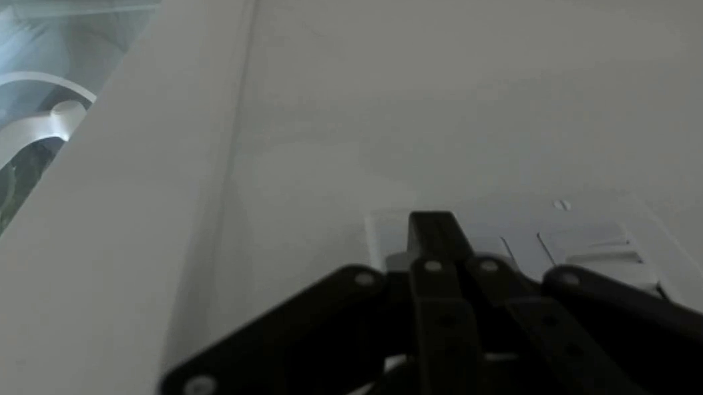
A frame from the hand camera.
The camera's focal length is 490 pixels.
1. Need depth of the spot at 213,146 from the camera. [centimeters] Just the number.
24.4
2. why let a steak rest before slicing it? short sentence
Resting helps the meat hold on to more of its juices when it's cut.
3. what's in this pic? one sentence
A black gripper is in front of a pale wall with a white switch-style plate on it, and part of a curved white object shows at the upper left.
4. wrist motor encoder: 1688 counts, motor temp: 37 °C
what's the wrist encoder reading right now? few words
1688 counts
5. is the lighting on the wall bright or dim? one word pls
Dim
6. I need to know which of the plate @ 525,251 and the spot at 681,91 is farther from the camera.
spot at 681,91
